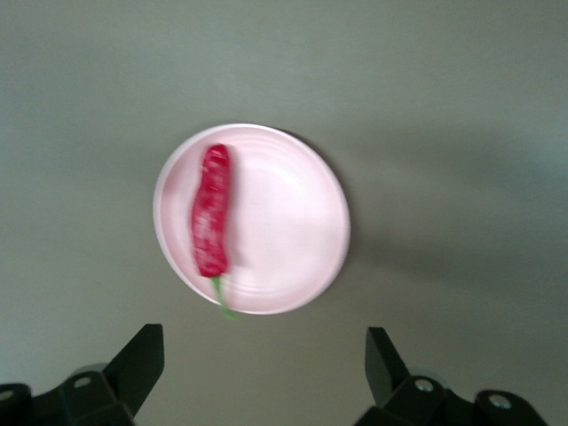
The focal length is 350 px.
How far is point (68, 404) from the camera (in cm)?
9.6
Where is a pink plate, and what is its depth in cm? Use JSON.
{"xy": [284, 223], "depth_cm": 35.6}
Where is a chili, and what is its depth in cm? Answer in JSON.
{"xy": [211, 223], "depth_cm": 33.3}
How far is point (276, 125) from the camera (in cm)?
33.4
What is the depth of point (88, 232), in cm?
41.4
